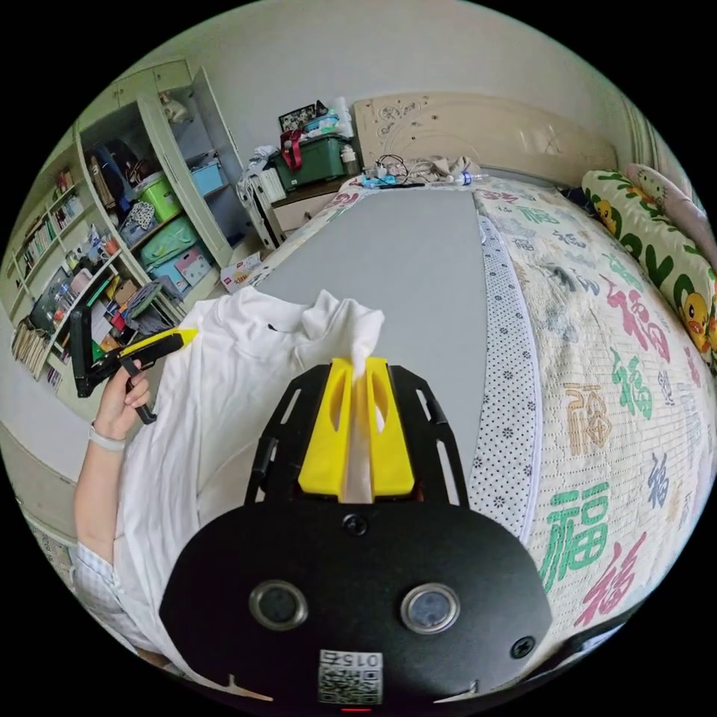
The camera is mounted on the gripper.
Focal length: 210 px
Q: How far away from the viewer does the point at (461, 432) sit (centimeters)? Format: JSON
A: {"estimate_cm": 18.8}
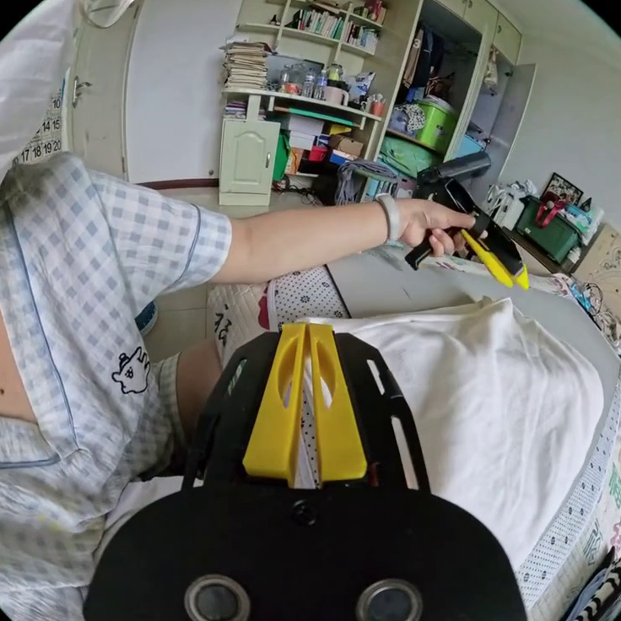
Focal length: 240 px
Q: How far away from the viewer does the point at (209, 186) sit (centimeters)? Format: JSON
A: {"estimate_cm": 222.1}
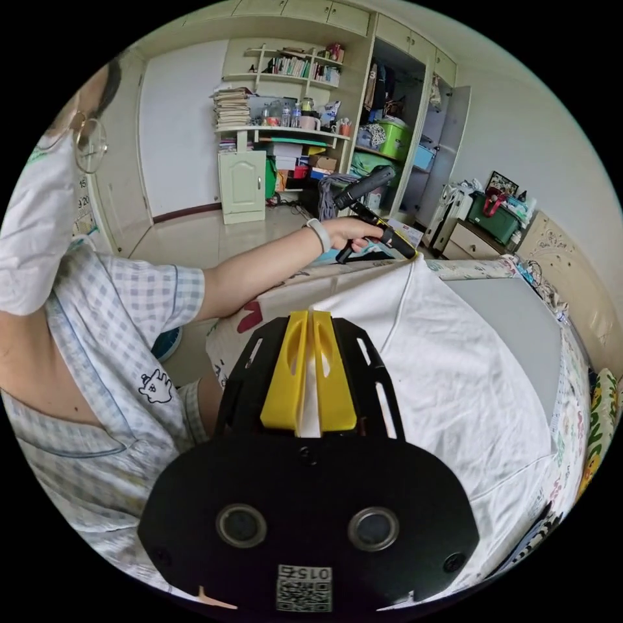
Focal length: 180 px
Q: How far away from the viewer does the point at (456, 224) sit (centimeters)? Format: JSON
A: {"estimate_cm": 131.5}
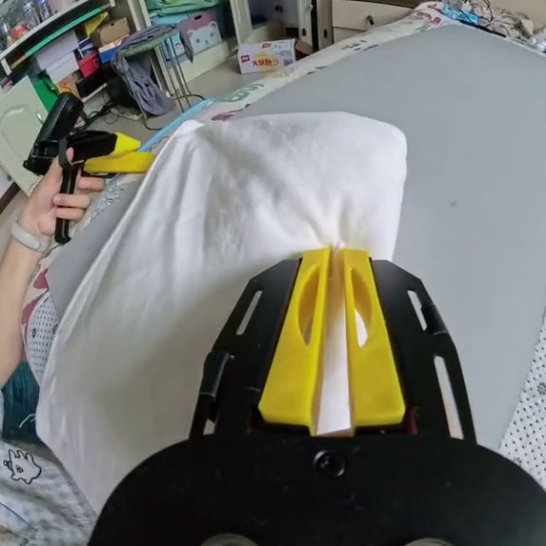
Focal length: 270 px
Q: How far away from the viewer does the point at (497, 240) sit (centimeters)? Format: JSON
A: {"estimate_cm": 18.9}
